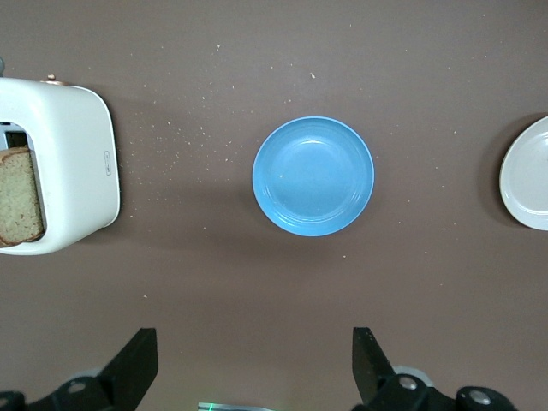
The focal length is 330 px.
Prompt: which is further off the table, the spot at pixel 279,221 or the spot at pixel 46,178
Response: It's the spot at pixel 46,178.

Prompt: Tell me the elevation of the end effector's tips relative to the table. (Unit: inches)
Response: The drop is 16.4 inches.

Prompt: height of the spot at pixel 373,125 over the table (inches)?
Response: It's 0.0 inches up.

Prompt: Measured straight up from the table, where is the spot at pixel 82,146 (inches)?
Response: It's 4.1 inches up.

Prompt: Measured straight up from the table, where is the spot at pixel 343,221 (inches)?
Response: It's 0.8 inches up.

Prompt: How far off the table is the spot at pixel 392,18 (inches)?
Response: Its height is 0.0 inches.

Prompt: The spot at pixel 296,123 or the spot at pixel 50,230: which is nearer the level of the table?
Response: It's the spot at pixel 296,123.

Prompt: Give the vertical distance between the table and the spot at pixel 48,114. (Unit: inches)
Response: Its height is 6.0 inches.

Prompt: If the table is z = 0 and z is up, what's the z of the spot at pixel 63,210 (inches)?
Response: It's 6.1 inches up.

